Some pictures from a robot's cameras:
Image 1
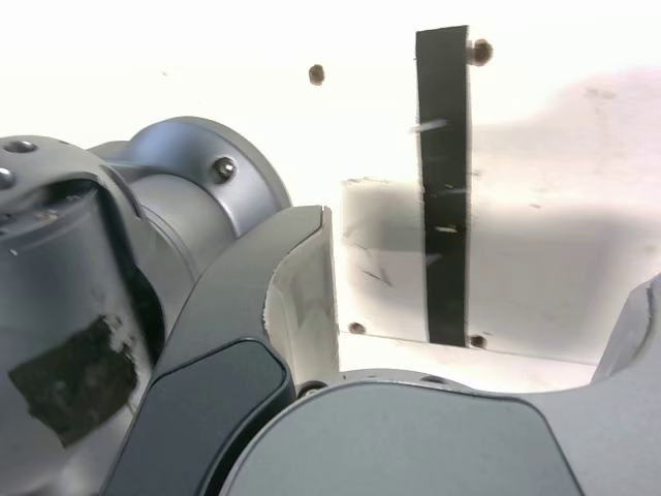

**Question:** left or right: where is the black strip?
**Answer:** Right.

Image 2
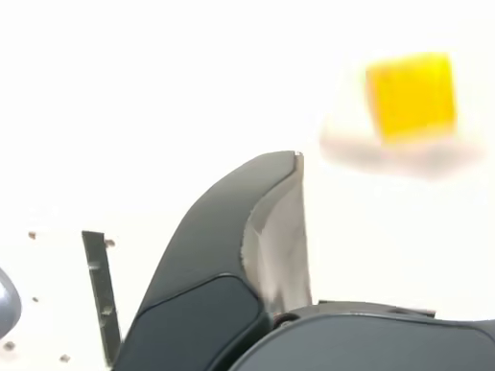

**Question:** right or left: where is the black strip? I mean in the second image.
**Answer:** Left.

